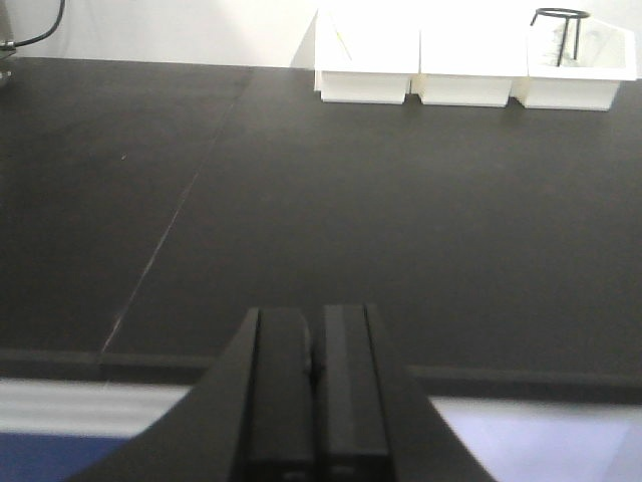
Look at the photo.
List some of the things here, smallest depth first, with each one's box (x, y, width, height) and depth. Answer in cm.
black metal object: [68, 305, 426, 177], 8.3 cm
white plastic bin: [513, 17, 124, 93], 77.9 cm
white plastic bin: [315, 6, 104, 98], 78.0 cm

